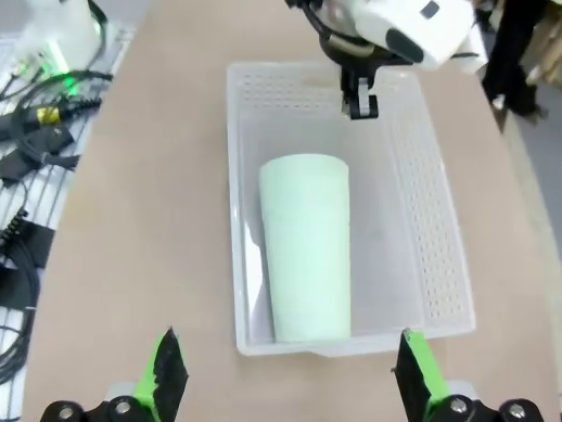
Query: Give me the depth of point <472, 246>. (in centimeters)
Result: From the viewpoint of this photo, point <472, 246> is 43.4 centimeters away.
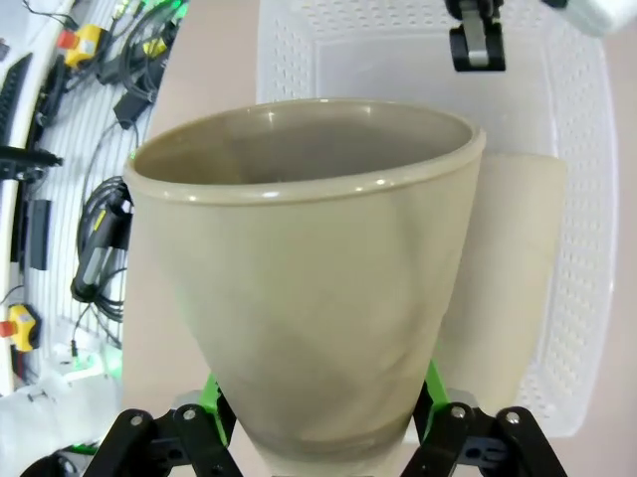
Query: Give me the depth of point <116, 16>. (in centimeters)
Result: From the viewpoint of this photo, point <116, 16> is 48.7 centimeters away.
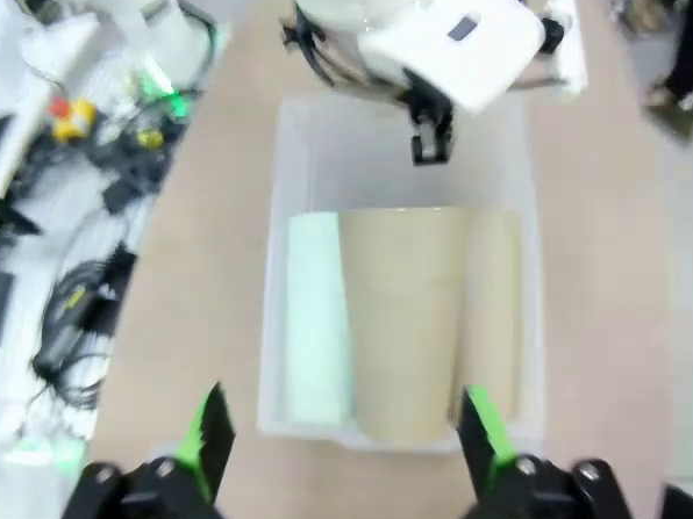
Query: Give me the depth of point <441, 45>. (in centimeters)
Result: From the viewpoint of this photo, point <441, 45> is 18.1 centimeters away.
